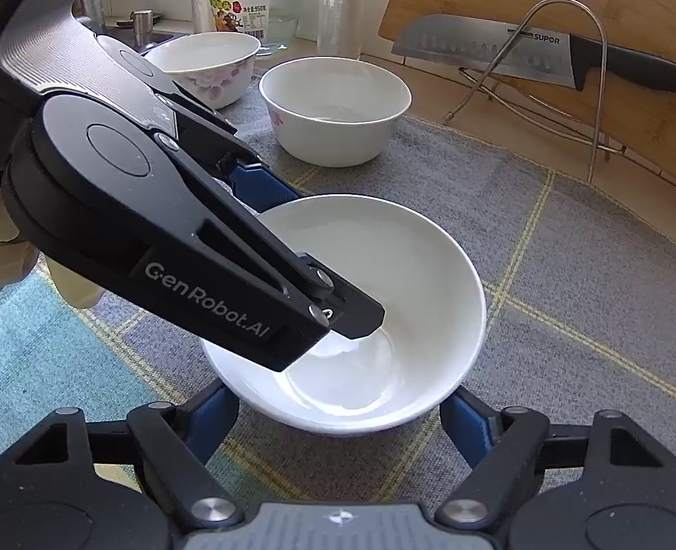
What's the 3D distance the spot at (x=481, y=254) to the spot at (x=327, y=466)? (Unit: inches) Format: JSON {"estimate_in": 6.3}
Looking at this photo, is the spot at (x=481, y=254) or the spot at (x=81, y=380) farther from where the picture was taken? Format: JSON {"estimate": "spot at (x=481, y=254)"}
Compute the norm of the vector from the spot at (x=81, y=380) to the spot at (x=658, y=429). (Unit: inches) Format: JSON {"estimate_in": 12.4}
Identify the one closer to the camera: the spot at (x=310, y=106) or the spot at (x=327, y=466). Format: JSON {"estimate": "spot at (x=327, y=466)"}
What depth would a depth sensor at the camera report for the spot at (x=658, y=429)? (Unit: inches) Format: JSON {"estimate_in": 7.1}
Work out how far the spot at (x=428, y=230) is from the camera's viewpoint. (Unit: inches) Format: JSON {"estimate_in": 6.6}
